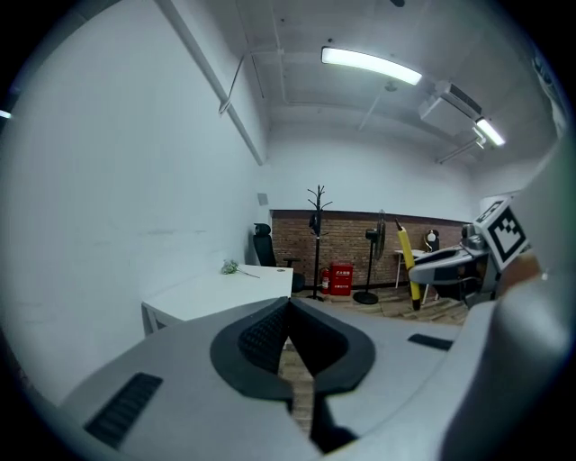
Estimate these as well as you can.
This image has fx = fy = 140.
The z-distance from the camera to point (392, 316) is 5 feet.
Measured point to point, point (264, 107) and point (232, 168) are 5 feet apart.
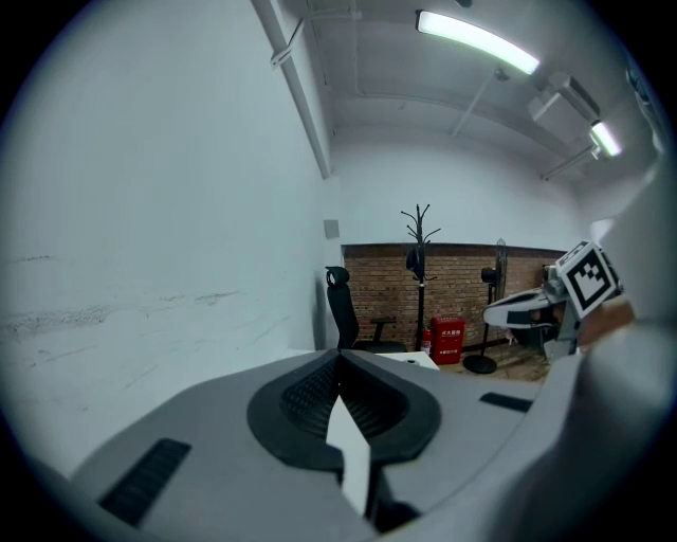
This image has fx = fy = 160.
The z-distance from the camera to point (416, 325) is 6 feet.
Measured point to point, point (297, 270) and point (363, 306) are 4 feet apart.
